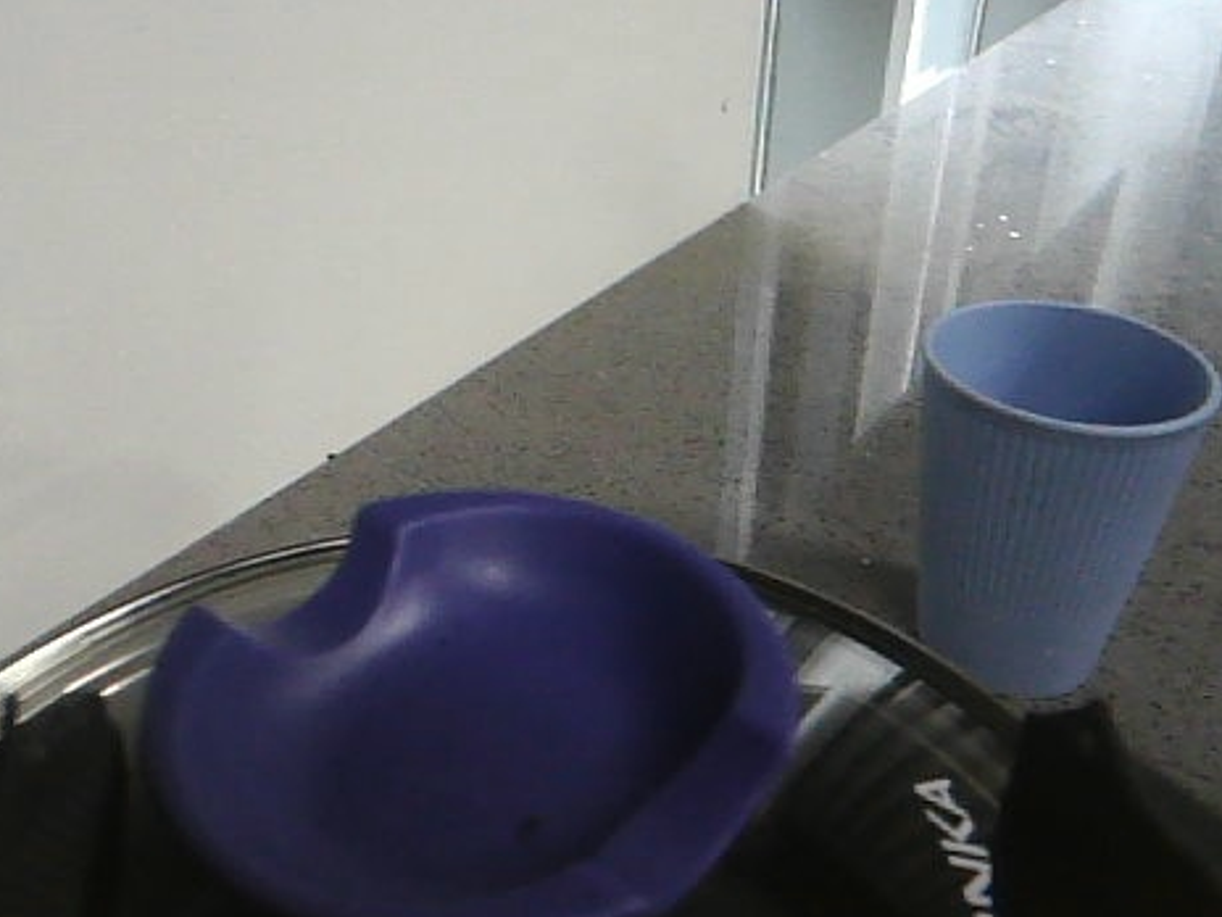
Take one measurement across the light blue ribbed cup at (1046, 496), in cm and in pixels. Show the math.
True size ≈ 7.2 cm
Edge pixels: (925, 440), (1152, 545)
Size in the image = √((1152 - 925)² + (545 - 440)²) = 250 px
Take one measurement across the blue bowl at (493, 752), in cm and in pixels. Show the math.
True size ≈ 6.1 cm
Edge pixels: (146, 725), (794, 725)
Size in the image = 794 - 146 = 648 px
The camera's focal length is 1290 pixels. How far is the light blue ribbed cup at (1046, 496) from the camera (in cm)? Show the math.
Distance = focal length · true size / size in the image = 1290 · 7.2 / 250 = 37.2 cm
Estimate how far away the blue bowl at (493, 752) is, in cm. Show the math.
Distance = focal length · true size / size in the image = 1290 · 6.1 / 648 = 12.1 cm
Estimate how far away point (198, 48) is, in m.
0.413
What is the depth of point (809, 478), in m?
0.526
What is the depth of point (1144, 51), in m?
1.115
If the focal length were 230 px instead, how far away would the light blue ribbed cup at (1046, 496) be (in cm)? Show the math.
Distance = focal length · true size / size in the image = 230 · 7.2 / 250 = 6.6 cm
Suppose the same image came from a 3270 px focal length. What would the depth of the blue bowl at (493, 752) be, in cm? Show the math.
Distance = focal length · true size / size in the image = 3270 · 6.1 / 648 = 30.8 cm
